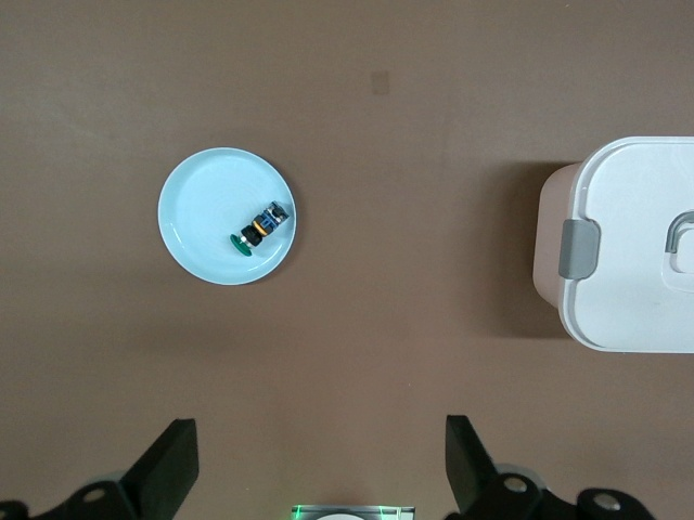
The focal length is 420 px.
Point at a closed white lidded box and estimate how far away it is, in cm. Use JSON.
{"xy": [640, 238], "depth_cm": 44.5}
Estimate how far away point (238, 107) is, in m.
0.561
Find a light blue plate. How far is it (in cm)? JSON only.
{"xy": [200, 211], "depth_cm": 58.4}
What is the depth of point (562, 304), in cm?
46.3
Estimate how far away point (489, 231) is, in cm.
59.9
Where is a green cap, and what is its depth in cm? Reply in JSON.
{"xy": [260, 228], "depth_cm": 55.3}
